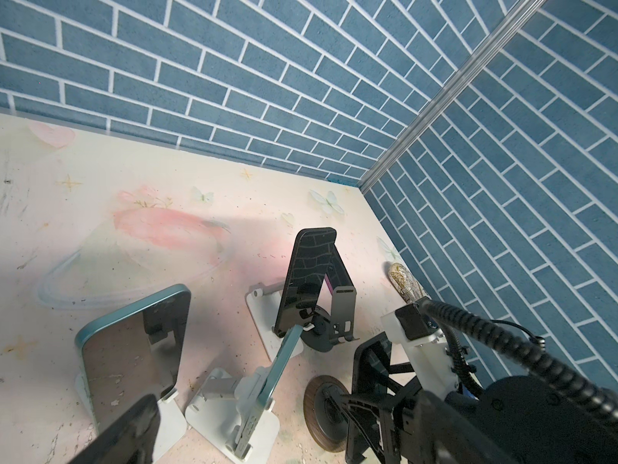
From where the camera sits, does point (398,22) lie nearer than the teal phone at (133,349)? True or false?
False

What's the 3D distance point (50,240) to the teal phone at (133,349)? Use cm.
Approx. 24.7 cm

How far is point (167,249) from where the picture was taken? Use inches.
Approx. 14.9 in

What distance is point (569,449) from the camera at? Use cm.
Approx. 12.9 cm

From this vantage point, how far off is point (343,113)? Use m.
Approx. 0.702 m

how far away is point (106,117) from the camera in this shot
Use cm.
Approx. 45.2 cm

